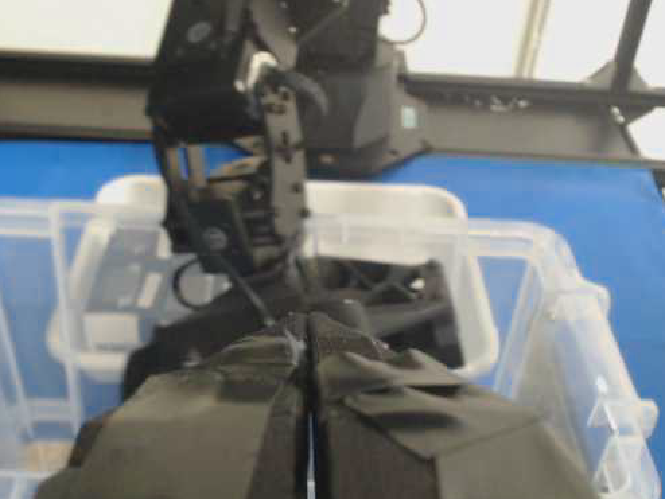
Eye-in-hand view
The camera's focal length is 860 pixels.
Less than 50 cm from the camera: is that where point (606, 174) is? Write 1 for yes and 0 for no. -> 0
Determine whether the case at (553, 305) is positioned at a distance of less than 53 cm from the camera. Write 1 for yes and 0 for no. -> 1
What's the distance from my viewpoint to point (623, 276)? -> 66.9 cm.
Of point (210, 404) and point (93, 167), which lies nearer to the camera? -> Point (210, 404).
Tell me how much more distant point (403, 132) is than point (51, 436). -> 34.9 cm.
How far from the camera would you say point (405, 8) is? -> 107.2 cm.
